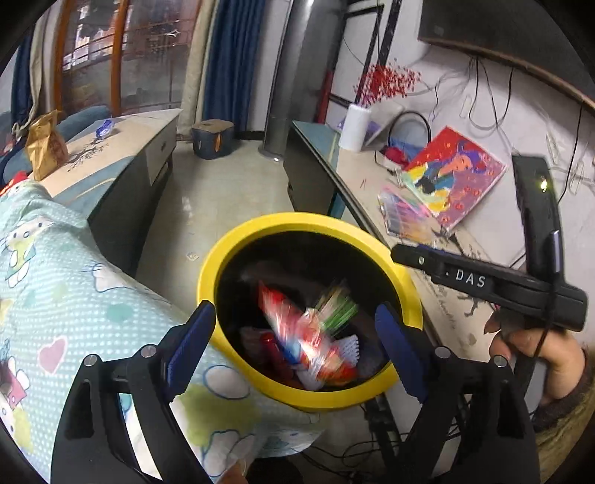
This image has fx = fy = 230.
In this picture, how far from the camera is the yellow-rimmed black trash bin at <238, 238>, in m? 0.287m
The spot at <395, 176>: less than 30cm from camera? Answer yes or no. no
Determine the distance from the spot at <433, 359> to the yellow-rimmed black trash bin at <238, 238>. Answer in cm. 26.0cm
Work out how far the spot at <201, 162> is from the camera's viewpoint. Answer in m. 1.454m
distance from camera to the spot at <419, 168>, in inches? 26.7in
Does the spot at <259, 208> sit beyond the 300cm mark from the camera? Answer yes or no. no
